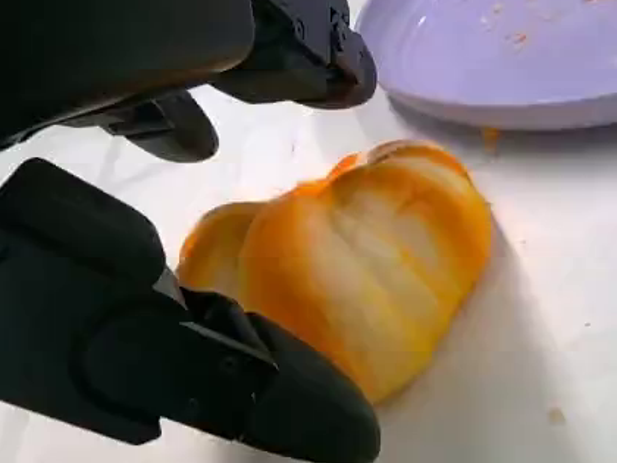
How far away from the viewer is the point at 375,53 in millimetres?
266

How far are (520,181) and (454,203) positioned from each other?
55 millimetres

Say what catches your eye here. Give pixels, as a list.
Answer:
- bread (365, 263)

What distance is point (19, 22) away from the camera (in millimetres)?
57

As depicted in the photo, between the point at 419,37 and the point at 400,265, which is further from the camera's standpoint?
the point at 419,37

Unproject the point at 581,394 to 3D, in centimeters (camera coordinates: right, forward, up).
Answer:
(6.6, 14.7, -4.0)

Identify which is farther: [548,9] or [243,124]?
[243,124]

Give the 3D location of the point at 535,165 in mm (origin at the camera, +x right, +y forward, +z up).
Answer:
(78, 207, 23)

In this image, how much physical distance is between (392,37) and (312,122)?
0.184ft

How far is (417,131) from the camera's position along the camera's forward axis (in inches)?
9.80

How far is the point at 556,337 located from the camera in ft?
0.525

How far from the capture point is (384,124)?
26.4 centimetres

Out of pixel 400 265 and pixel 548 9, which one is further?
pixel 548 9

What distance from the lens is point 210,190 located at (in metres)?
0.286

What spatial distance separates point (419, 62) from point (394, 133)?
3.8 cm

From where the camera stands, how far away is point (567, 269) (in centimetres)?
17.3

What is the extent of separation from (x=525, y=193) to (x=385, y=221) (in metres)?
0.070

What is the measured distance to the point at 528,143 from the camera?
21.6 centimetres
